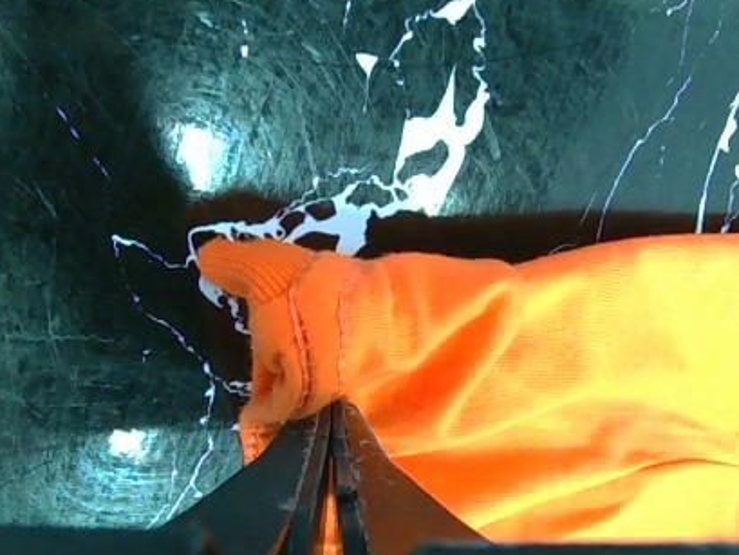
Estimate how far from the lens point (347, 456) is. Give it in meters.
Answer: The depth is 0.109 m.
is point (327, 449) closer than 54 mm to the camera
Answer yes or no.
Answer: No.
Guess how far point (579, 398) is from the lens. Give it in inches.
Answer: The depth is 6.7 in.
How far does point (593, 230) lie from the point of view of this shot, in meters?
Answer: About 0.165 m.
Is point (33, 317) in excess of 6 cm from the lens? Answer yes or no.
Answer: Yes.
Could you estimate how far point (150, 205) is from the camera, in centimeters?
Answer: About 11.9 cm from the camera.
